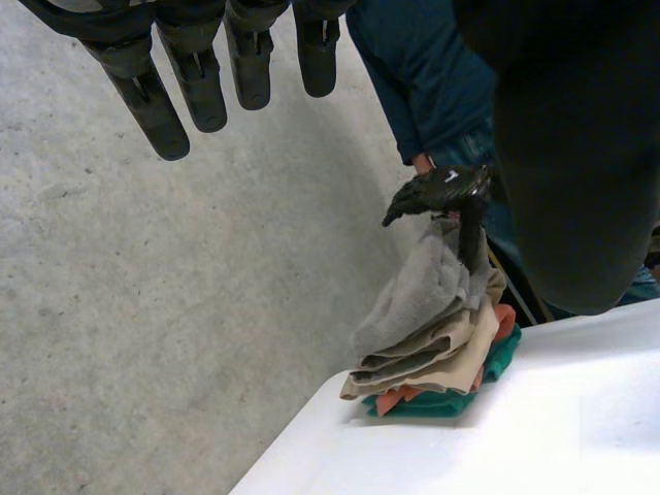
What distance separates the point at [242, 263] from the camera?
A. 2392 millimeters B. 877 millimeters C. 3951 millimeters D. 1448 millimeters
B.
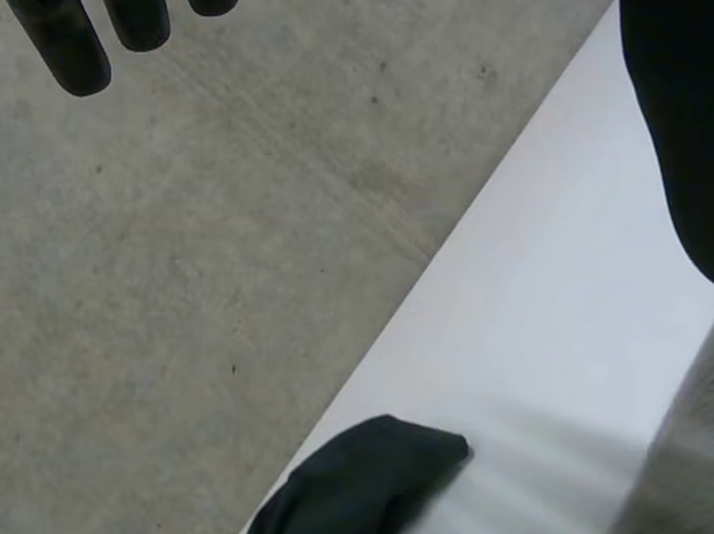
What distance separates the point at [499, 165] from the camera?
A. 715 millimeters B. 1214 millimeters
A.
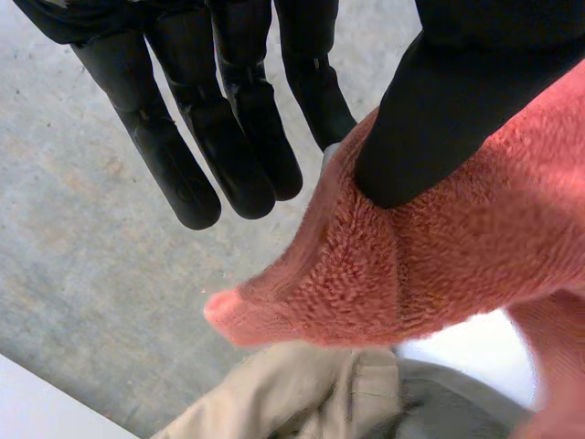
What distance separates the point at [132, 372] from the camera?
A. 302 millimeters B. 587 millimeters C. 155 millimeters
B.
